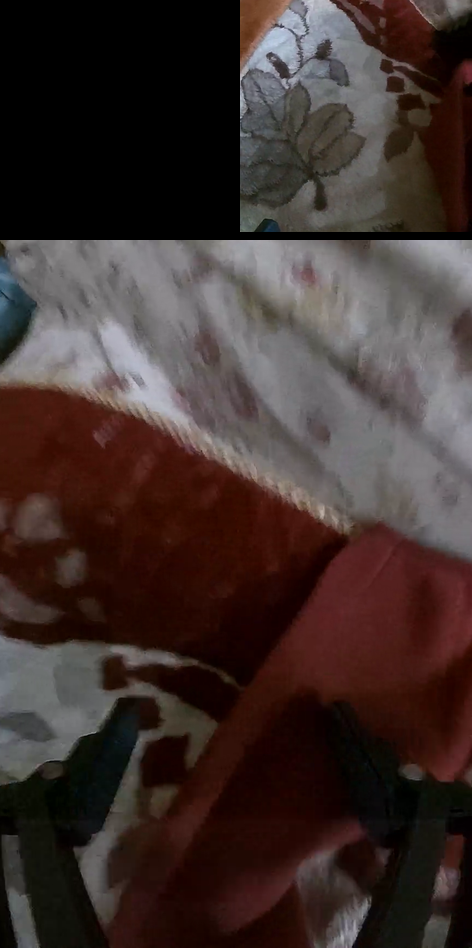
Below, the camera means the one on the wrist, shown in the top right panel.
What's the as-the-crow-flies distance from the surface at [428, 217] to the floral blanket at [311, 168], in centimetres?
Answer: 9.5cm
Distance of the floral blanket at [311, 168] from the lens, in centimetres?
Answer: 16.0cm
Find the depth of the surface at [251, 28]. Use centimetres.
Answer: 15.7cm
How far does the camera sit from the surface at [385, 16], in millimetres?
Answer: 251mm
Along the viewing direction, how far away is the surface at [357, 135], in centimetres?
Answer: 18.7cm
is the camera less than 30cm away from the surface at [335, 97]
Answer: yep
